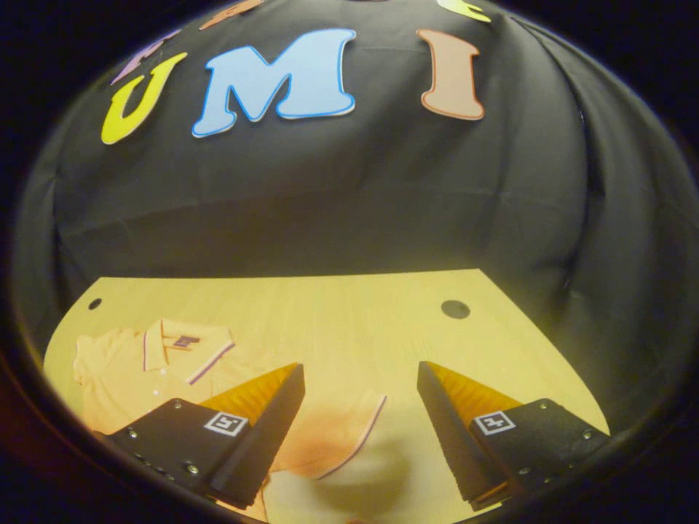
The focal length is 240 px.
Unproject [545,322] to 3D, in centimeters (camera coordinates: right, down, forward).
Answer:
(49.9, 17.4, 41.9)

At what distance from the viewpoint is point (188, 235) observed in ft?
1.421

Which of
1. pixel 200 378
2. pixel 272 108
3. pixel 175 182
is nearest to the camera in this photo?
pixel 200 378

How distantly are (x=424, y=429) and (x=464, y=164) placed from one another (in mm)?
507

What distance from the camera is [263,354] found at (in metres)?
0.278

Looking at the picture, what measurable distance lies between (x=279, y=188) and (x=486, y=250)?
472 mm

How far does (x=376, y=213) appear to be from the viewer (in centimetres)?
44.5

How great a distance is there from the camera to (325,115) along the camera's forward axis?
1.155 ft

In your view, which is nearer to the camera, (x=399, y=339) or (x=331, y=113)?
(x=399, y=339)

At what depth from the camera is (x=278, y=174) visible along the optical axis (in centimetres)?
40.0

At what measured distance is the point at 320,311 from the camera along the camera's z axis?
1.193 feet

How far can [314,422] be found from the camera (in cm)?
18.9

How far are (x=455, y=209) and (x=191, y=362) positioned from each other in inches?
22.23

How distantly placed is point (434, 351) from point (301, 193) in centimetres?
38.0

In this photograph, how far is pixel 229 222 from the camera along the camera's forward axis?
0.432 metres

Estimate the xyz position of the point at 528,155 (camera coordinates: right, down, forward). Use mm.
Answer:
(371, -262, 330)

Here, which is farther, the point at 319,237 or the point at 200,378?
the point at 319,237

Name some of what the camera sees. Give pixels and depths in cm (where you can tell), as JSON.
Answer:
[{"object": "shirt", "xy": [128, 378]}, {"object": "light wooden table", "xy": [346, 313], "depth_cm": 35.9}]
